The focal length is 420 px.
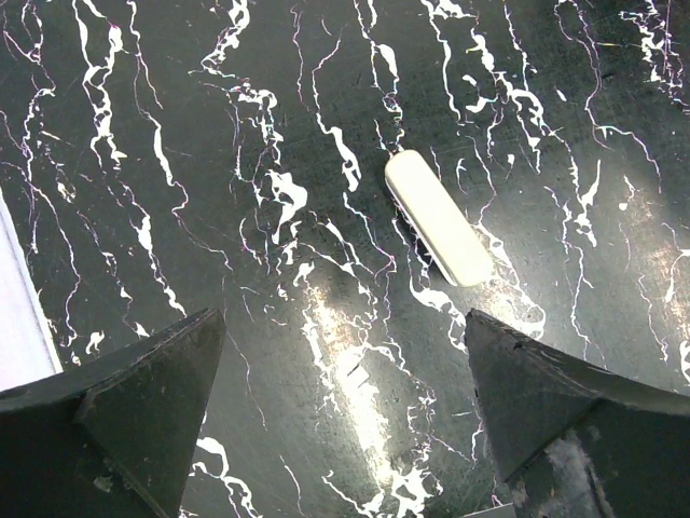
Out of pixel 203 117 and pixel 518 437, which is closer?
pixel 518 437

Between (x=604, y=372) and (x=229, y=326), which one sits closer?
(x=604, y=372)

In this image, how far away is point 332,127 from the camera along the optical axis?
0.331 m

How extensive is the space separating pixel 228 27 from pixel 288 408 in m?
0.312

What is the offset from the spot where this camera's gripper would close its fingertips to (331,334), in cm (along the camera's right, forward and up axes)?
(-1.0, 18.8, -3.8)

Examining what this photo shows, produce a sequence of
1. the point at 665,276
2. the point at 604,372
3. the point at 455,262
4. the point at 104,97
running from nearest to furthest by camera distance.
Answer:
the point at 604,372
the point at 455,262
the point at 665,276
the point at 104,97

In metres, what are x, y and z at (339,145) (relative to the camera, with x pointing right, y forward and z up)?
(-0.006, 0.331, 0.093)

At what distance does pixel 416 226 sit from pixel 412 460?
188 mm

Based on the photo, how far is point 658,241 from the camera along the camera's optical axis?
313 millimetres

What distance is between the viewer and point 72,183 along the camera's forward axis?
35.2cm

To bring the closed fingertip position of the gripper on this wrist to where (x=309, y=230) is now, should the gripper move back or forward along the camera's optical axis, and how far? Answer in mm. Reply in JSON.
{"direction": "forward", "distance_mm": 187}

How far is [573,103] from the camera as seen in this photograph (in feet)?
1.031

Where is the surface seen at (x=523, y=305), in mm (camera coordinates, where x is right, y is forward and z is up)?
(137, 324, -33)

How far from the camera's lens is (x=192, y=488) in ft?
1.160

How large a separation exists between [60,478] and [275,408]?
0.954 ft

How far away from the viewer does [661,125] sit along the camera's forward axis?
1.015 feet

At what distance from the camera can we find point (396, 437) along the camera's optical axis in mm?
337

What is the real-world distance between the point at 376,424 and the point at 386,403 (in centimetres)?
2.0

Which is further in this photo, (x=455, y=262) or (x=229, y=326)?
(x=229, y=326)

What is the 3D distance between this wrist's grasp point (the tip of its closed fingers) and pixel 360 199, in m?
0.195

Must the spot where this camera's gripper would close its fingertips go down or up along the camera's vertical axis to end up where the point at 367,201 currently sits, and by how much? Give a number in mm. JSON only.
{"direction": "up", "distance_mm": 68}

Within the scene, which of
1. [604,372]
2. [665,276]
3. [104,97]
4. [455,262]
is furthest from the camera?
[104,97]

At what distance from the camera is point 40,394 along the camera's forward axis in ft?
0.234

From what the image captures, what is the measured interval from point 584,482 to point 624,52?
13.66 inches

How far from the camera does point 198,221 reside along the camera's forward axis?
344 millimetres

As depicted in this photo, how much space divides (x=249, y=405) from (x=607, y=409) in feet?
1.041

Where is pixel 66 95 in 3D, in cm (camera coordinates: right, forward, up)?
(-23.5, 34.9, 14.1)
